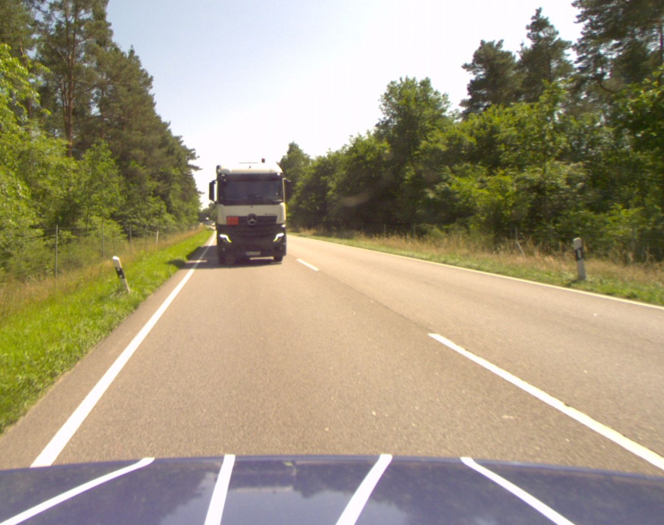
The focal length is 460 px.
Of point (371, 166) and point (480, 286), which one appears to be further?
point (371, 166)

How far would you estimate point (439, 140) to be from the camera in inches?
1418

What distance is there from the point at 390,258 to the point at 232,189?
6712 mm

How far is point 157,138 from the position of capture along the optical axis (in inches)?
1984

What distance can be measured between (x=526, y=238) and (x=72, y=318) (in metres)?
24.8

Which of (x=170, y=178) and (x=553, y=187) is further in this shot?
(x=170, y=178)

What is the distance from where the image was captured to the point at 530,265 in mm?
15829

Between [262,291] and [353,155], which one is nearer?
[262,291]

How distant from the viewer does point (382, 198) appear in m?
46.9

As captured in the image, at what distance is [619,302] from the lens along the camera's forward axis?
31.8ft

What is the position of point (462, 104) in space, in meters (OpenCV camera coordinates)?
(13.10, -16.69, 51.64)

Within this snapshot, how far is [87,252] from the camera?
19.9 meters

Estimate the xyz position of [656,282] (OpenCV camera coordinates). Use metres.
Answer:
(6.72, 0.36, 11.81)

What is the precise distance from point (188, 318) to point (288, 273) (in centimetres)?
642

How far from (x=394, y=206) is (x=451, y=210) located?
17.1 m

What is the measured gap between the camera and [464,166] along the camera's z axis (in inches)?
1271

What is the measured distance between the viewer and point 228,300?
9610 millimetres

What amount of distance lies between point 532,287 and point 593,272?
283cm

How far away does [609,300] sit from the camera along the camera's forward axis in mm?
9832

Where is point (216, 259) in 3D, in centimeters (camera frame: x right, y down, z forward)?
(-507, -12, 1942)

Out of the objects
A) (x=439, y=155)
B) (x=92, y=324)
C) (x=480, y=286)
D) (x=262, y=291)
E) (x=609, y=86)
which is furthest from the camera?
(x=609, y=86)

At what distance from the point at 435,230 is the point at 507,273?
15.8 m

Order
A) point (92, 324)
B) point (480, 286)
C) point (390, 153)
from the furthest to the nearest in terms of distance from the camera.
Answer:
point (390, 153), point (480, 286), point (92, 324)
